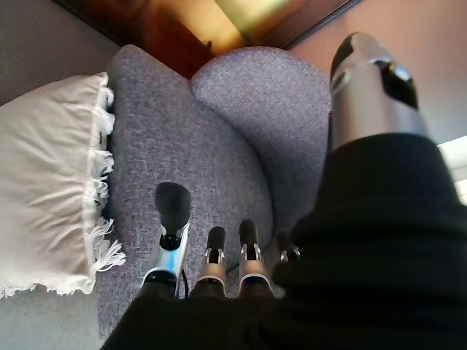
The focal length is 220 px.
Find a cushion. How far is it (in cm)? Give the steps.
Position in the image: (55, 160)
Endpoints: (52, 83), (62, 293)
Apparent span = √((62 − 52)² + (293 − 83)²) = 210 px
Real span ≈ 37.4 cm
Depth = focal length × real span ÷ apparent span = 220 × 37.4 ÷ 210 = 39.2 cm
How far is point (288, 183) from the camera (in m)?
0.866
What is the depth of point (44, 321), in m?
0.549
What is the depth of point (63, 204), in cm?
35.6
